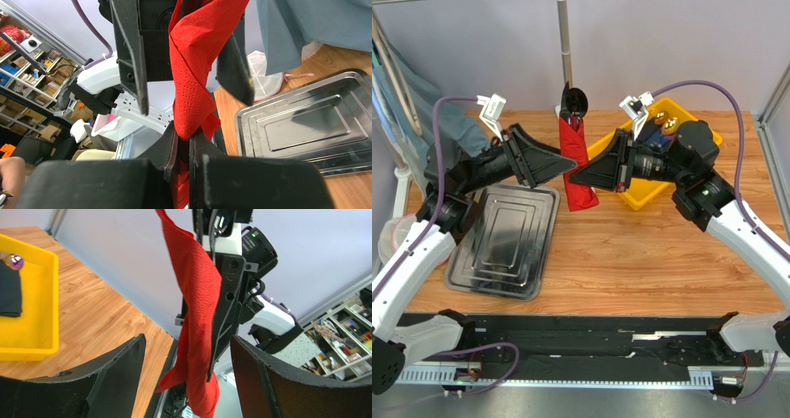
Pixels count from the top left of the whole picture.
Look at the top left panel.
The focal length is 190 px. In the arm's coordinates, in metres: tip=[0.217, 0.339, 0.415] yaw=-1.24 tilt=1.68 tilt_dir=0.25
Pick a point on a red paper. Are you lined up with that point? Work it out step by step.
Red paper: pixel (196, 66)
Spot straight below the gripper: (182, 125)
Offset right in the image ≈ 0.041 m
Offset up in the image ≈ -0.004 m
Image right, in the arm's axes = (cos(yaw), sin(yaw)) = (cos(-1.24), sin(-1.24)) = (0.325, -0.946)
Image up, in the arm's axes = (-sin(yaw), cos(yaw)) = (0.946, 0.325)
Move = offset right × image right + offset up × image up = 0.041 × (0.325, -0.946) + (-0.004) × (0.946, 0.325) = (0.010, -0.040) m
Goal = tip + move = (0.217, 0.339) + (0.010, -0.040) = (0.227, 0.299) m
Distance to move = √(0.010² + (-0.040)²) = 0.041 m
Lined up (within 0.02 m)? 0.041 ≥ 0.02, so no
